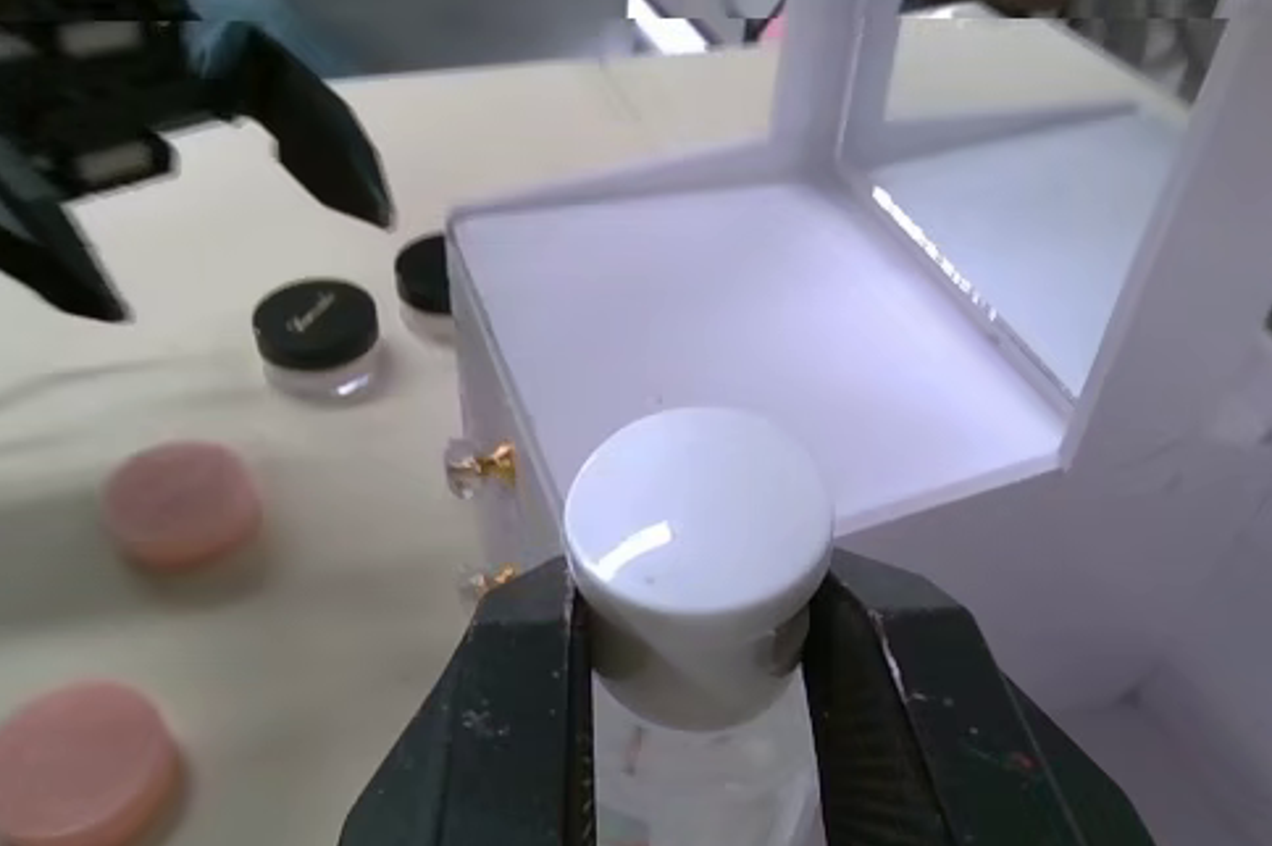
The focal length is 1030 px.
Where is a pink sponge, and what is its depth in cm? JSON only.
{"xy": [182, 505], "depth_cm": 39.7}
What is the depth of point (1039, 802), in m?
0.062
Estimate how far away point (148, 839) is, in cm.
31.2
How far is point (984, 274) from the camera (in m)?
0.307
